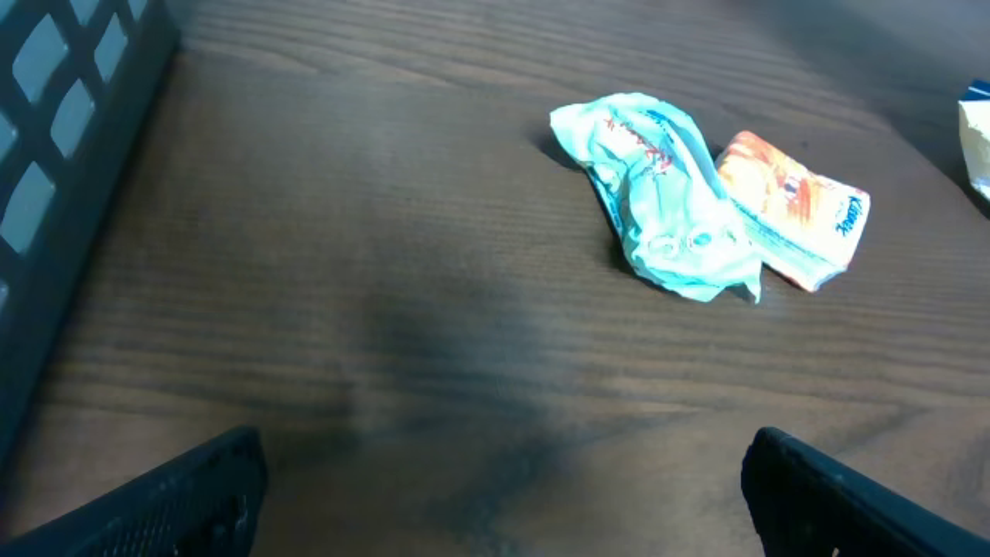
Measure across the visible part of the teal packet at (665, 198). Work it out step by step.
Actual size ≈ 10.2 cm
Endpoints: (607, 98), (719, 292)
Size in pixels = √((719 − 607)² + (292 − 98)²) = 224 px
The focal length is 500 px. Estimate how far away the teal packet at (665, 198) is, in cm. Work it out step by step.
Depth = focal length × actual size ÷ size in pixels = 500 × 10.2 ÷ 224 = 22.8 cm
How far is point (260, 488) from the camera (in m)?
0.098
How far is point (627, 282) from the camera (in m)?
0.229
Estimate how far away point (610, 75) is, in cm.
30.2
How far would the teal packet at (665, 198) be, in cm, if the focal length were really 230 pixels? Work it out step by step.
Depth = focal length × actual size ÷ size in pixels = 230 × 10.2 ÷ 224 = 10.5 cm
